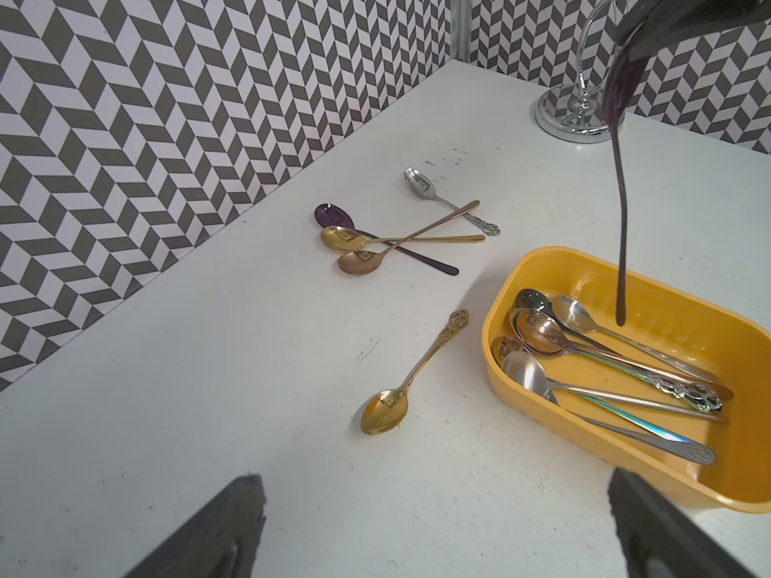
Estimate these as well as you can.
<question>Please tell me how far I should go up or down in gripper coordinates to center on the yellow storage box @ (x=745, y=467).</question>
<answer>down: 17.3 centimetres</answer>
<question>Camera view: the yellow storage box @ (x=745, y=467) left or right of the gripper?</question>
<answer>right</answer>
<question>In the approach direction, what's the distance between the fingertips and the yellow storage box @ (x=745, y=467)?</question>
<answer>13.0 centimetres</answer>
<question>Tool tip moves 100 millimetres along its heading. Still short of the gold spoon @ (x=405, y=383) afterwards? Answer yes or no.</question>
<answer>yes</answer>
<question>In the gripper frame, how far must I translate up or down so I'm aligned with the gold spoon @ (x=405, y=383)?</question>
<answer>down: 17.2 centimetres</answer>
